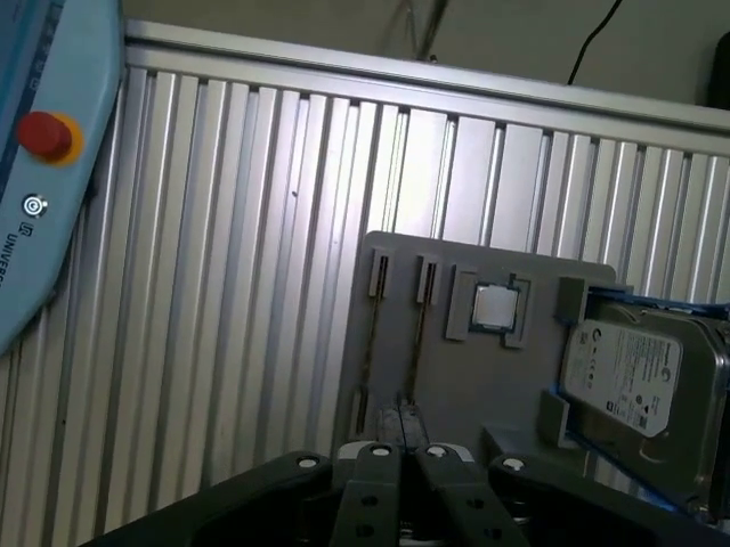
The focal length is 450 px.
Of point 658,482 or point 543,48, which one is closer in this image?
point 658,482

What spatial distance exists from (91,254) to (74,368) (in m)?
0.092

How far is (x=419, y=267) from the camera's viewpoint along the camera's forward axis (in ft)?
1.154

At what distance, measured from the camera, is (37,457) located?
0.356 metres

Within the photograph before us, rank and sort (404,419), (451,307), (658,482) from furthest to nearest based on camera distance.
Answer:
(451,307)
(658,482)
(404,419)

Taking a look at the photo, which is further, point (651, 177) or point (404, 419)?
point (651, 177)

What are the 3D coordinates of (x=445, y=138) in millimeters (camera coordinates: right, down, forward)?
(63, -112, 358)

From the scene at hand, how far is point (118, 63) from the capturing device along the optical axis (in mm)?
318

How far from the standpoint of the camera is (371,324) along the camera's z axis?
1.154 feet

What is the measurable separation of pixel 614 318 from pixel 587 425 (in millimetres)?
78

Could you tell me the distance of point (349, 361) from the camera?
14.05 inches

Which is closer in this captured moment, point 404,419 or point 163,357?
point 404,419

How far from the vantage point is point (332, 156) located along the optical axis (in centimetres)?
35.4

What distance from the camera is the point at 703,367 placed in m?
0.225

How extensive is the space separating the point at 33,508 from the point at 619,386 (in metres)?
0.450

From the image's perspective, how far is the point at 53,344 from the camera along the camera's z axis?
352 millimetres

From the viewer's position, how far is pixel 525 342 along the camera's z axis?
0.350 meters

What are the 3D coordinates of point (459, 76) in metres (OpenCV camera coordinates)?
(0.073, -0.158, 0.351)

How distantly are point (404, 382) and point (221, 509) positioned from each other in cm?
27.9

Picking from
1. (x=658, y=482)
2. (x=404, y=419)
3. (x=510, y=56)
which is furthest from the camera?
(x=510, y=56)

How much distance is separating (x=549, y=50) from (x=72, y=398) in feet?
3.708

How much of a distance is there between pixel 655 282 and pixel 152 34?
44.5cm

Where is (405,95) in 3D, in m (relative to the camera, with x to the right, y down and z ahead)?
(0.031, -0.144, 0.351)
